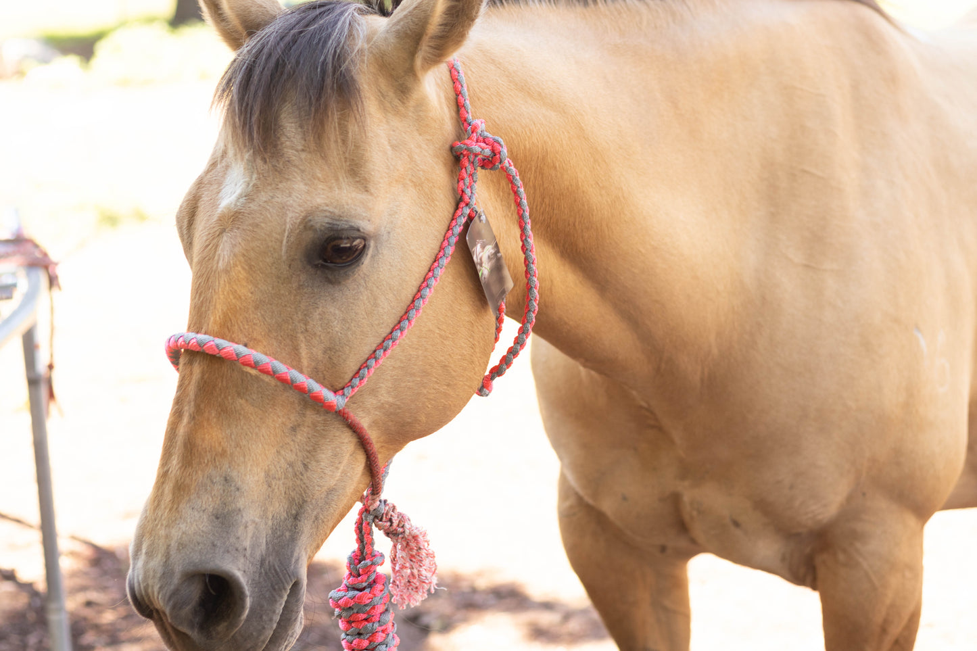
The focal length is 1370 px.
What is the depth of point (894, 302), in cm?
136.4
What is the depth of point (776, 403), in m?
1.363
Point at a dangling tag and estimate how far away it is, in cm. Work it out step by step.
Position in the image: (489, 261)
Edge pixels: (476, 213), (497, 316)
Apparent span = sqrt((497 - 476)^2 + (316 - 213)^2) = 105 px
True span ≈ 9.0 cm
Depth = focal length * true span / apparent span = 1370 * 9.0 / 105 = 117.4 cm
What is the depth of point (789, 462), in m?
1.378
